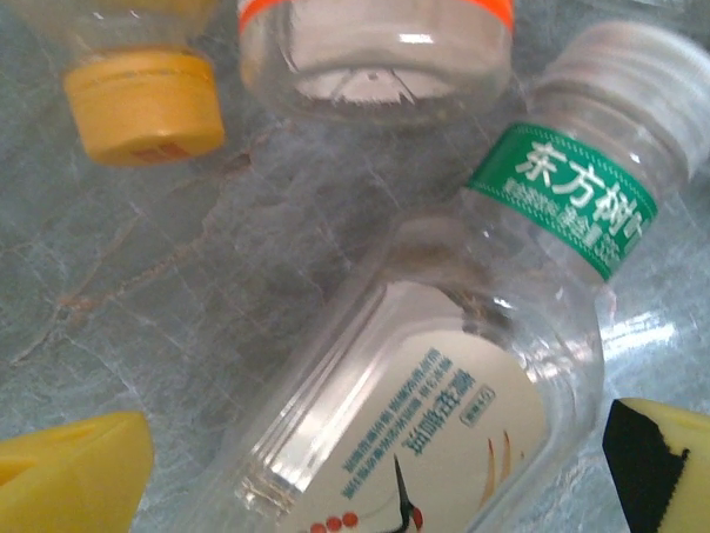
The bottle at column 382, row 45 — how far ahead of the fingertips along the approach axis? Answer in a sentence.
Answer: Depth-wise, along the approach, the bottle at column 382, row 45 lies in front of the fingers by 1.8 cm.
